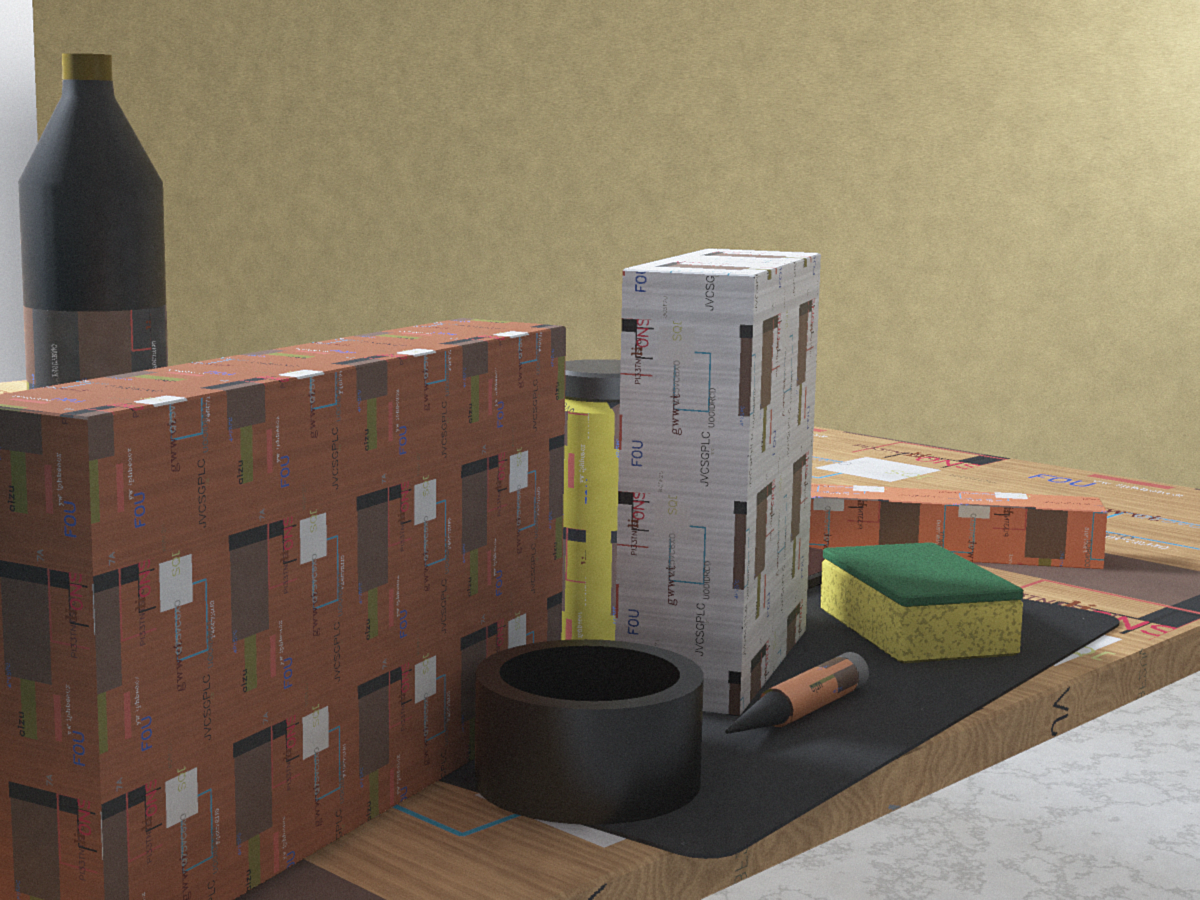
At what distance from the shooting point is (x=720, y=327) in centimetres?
80.3

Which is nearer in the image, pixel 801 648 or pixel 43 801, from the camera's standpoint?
pixel 43 801

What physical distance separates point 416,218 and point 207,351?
3.327ft

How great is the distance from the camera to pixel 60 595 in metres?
0.555

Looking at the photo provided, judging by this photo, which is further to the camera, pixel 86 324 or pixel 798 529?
pixel 86 324

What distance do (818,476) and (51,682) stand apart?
0.927 m

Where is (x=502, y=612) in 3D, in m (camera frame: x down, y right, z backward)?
(0.072, -0.043, -0.778)

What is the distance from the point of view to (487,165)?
5121 millimetres

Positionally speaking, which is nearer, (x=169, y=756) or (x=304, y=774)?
(x=169, y=756)

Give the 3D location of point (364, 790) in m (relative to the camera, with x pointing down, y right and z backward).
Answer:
(0.134, -0.093, -0.694)

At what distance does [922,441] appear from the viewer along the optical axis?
14.737 feet

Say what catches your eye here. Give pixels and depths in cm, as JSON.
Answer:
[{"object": "sponge", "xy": [922, 602], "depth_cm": 91.4}]

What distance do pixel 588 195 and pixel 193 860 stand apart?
14.513ft

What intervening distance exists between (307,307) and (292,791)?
198.27 inches

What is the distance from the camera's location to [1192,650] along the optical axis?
1.001 m

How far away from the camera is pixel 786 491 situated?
89.6cm

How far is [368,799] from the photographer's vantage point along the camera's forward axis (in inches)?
27.46

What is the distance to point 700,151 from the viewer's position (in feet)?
15.507
